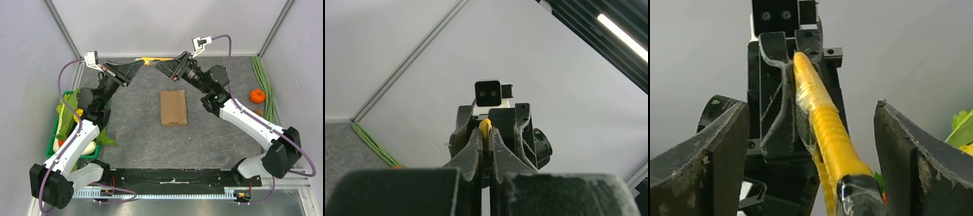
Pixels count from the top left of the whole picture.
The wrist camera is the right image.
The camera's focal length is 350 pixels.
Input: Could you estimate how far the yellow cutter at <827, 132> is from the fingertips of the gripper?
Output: Around 3.9cm, I'd say.
